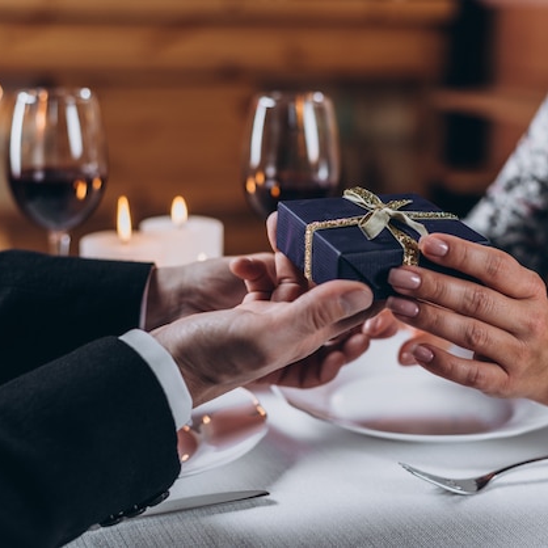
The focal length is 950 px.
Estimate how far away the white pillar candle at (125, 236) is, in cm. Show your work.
Opposite edges: (79, 246), (161, 246)
Actual size: about 9.4 cm
Size in pixels = 161 - 79 = 82 px
Distance from the camera = focal length * actual size / size in pixels = 950 * 9.4 / 82 = 108.9 cm
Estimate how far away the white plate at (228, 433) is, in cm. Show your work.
Opposite edges: (179, 453), (266, 411)
Actual size: about 8.2 cm
Size in pixels = sqrt((266 - 179)^2 + (453 - 411)^2) = 97 px
Distance from the camera = focal length * actual size / size in pixels = 950 * 8.2 / 97 = 80.3 cm
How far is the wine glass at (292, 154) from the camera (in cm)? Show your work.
Opposite edges: (265, 93), (265, 216)
Actual size: about 14.3 cm
Size in pixels = 216 - 93 = 123 px
Distance from the camera = focal length * actual size / size in pixels = 950 * 14.3 / 123 = 110.4 cm
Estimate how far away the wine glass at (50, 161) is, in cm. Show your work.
Opposite edges: (54, 88), (58, 255)
Actual size: about 19.5 cm
Size in pixels = sqrt((58 - 54)^2 + (255 - 88)^2) = 167 px
Distance from the camera = focal length * actual size / size in pixels = 950 * 19.5 / 167 = 110.9 cm
